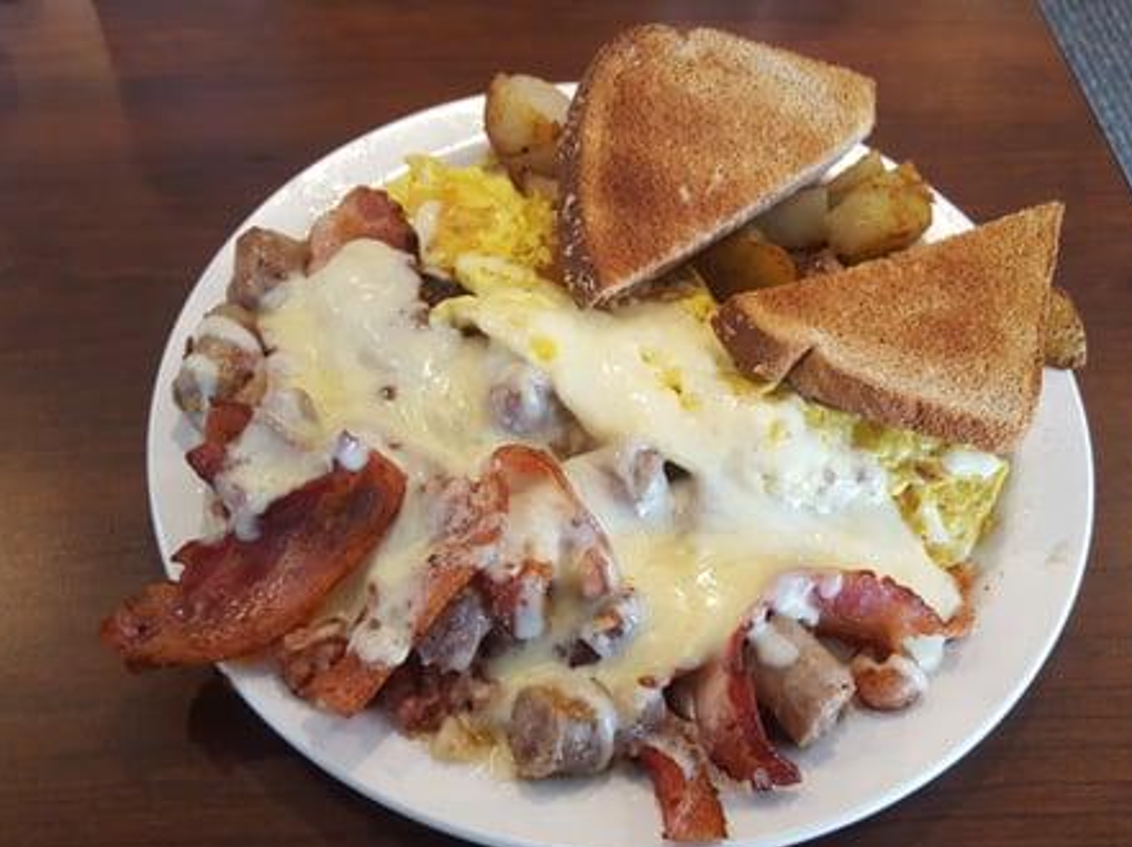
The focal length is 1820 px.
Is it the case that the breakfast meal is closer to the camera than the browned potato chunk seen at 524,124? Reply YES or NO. YES
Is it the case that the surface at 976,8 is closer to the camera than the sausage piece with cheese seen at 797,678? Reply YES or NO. NO
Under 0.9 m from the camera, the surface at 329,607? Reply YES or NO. YES
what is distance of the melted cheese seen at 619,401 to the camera 0.483 m
